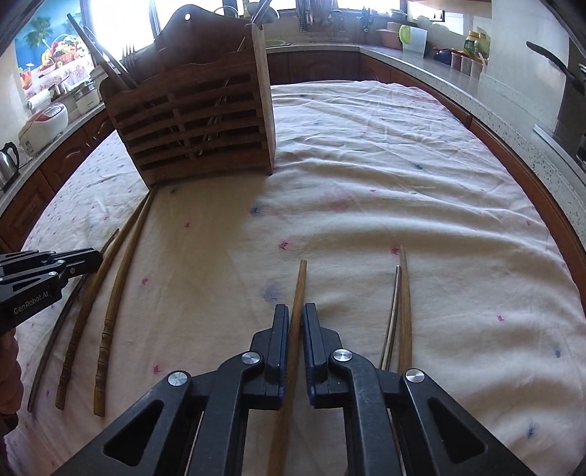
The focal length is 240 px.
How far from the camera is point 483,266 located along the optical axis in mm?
130

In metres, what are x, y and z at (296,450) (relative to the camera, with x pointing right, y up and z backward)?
(0.002, -0.098, -0.078)

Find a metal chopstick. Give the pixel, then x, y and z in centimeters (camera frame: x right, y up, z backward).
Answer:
[393, 309], at (5.6, -4.0, -12.0)

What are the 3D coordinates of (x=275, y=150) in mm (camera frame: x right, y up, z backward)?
(-18, 90, -232)

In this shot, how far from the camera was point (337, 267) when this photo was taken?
0.14 meters

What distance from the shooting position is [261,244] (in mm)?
160

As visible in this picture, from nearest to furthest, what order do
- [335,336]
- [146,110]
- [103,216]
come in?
[335,336] < [146,110] < [103,216]

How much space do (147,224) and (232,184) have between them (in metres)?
0.09

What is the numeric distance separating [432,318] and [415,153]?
0.607 ft

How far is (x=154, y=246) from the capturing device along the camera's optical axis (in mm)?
168

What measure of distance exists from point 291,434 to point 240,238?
0.420ft

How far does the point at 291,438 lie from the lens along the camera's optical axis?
8.2cm

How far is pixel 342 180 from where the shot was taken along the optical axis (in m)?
0.20

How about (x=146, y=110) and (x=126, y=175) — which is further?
(x=126, y=175)

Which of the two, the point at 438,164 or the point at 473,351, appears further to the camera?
the point at 438,164

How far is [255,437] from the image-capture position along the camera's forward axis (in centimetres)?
8.3

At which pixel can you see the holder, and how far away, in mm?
[195, 116], 167 mm

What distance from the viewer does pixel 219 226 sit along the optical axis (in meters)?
0.17

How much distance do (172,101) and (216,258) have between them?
0.441 ft

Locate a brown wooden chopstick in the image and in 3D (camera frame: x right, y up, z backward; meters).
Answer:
(300, 282), at (0.004, -0.026, -0.137)
